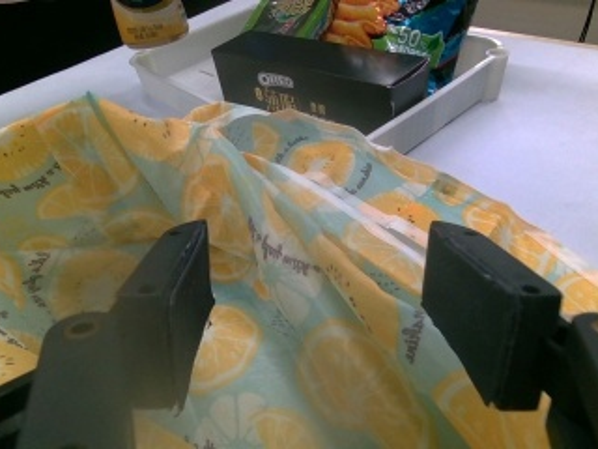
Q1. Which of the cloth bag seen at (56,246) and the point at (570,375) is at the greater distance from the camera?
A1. The cloth bag seen at (56,246).

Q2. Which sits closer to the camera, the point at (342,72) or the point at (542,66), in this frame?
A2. The point at (342,72).

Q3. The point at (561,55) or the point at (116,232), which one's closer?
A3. The point at (116,232).

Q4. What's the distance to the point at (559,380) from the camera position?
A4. Roughly 6.7 cm.

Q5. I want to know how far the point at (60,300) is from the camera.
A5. Roughly 18.4 cm.

